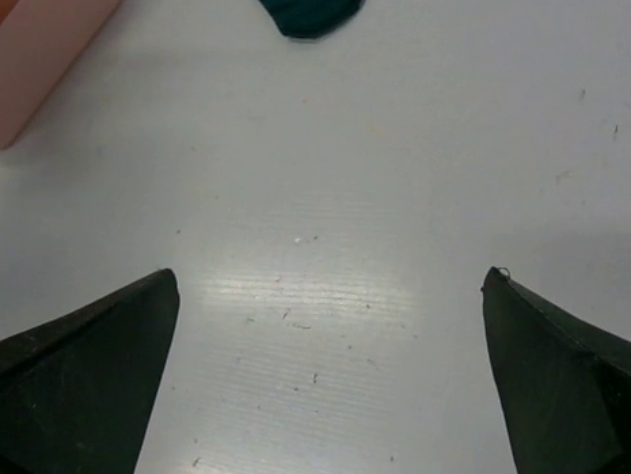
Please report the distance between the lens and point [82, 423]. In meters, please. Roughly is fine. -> 0.10 meters
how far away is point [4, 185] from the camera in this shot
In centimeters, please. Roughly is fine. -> 54 centimeters
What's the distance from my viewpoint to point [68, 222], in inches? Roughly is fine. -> 20 inches
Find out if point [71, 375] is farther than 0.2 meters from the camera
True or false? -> false
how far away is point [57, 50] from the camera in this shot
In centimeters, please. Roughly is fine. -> 52 centimeters
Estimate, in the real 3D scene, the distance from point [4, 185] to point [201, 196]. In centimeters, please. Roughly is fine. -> 23 centimeters
